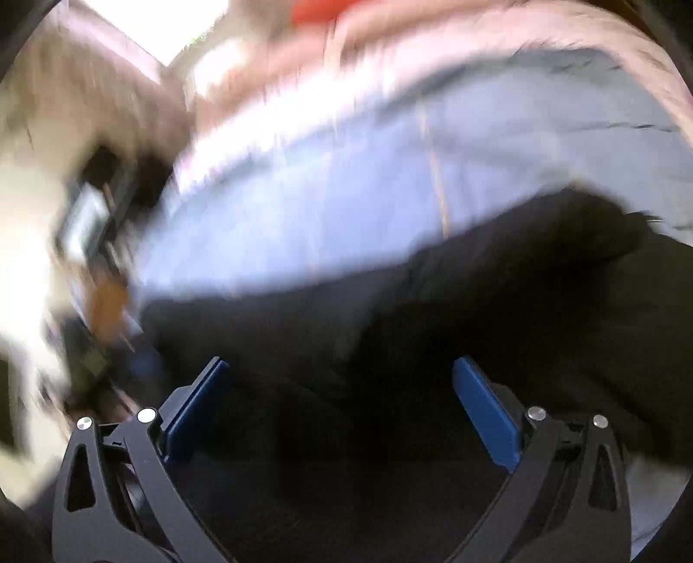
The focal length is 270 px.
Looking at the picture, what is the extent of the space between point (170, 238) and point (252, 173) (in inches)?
11.24

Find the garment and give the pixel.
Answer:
(498, 312)

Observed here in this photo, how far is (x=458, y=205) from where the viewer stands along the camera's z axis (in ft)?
0.768

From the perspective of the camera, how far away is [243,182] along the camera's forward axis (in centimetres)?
45.2

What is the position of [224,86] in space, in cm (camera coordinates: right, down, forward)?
(-44.1, -73.3, 71.7)

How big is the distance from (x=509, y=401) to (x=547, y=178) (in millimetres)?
236

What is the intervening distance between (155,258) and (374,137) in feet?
1.949

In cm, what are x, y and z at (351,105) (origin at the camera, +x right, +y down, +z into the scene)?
(1.6, -31.1, 39.2)

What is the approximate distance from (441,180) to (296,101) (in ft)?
1.481

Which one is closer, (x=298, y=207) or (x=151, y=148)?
(x=298, y=207)

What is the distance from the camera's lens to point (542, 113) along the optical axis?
0.208 m

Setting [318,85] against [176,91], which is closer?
[318,85]

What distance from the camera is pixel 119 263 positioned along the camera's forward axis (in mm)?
1155

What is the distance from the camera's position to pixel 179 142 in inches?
47.78

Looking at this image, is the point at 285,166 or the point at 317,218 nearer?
the point at 317,218

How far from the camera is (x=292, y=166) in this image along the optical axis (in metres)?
0.401

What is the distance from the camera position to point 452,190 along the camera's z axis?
243mm

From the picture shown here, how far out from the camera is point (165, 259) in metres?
0.524
